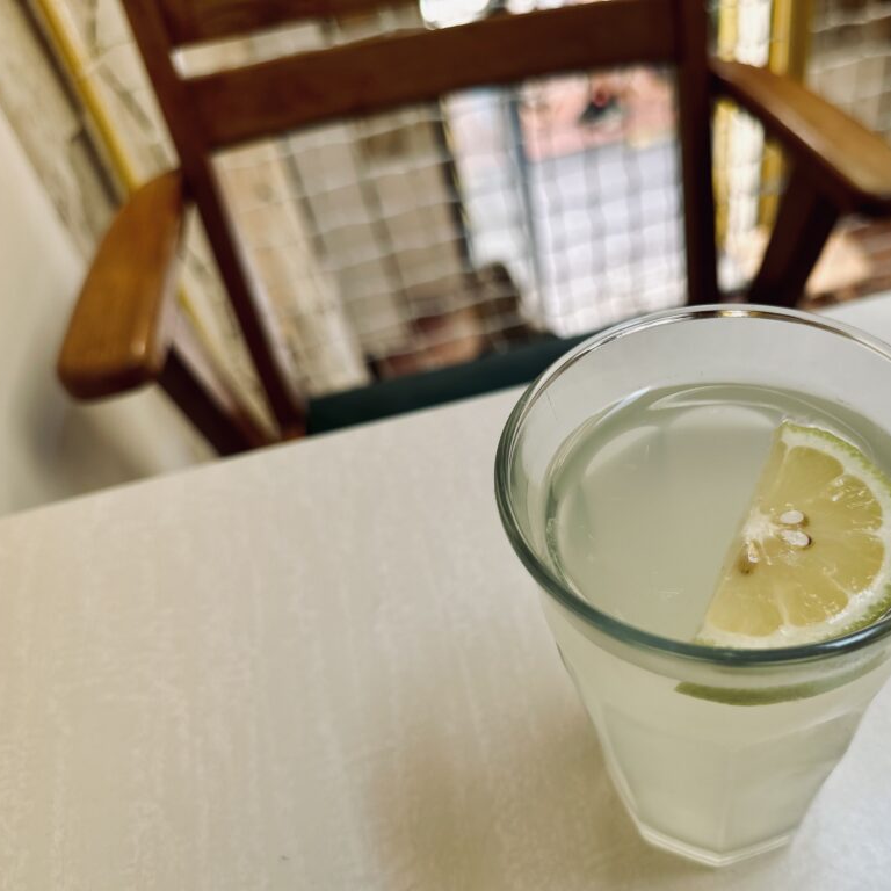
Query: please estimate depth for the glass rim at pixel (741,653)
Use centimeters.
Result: 24.4 centimeters.
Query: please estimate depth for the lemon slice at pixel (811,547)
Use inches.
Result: 11.2 inches.
